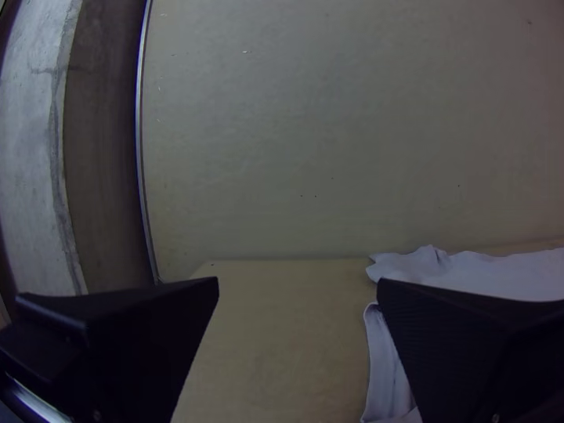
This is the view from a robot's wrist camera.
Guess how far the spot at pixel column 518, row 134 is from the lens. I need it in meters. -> Roughly 0.463 m.
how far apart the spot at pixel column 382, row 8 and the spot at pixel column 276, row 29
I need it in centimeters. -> Estimated: 25.3 cm.
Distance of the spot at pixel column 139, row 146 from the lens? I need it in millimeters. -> I'd say 582 mm.
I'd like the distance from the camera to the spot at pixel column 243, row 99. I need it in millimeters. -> Approximately 542 mm.
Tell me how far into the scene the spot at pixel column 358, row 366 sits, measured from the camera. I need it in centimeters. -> Roughly 23.5 cm.
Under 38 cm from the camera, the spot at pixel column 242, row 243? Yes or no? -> No.
